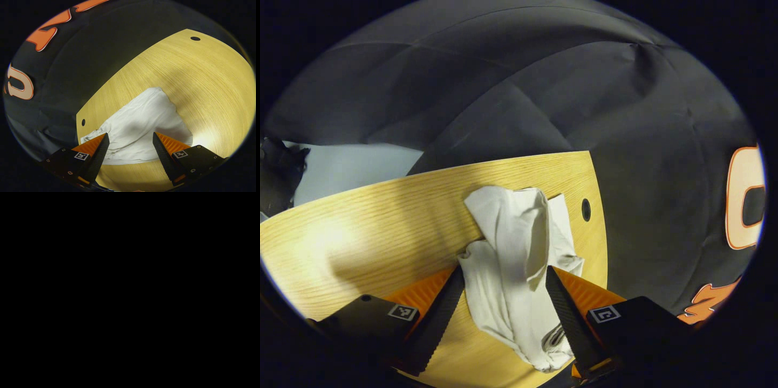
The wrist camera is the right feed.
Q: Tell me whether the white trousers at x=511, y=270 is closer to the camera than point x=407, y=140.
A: Yes.
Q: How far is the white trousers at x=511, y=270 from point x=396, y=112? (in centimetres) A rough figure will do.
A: About 53 centimetres apart.
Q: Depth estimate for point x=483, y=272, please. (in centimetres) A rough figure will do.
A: 14 centimetres, roughly.
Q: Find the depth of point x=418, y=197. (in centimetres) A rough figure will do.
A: It's about 13 centimetres away.
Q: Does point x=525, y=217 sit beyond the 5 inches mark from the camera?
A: Yes.
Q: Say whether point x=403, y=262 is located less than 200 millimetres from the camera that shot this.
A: Yes.
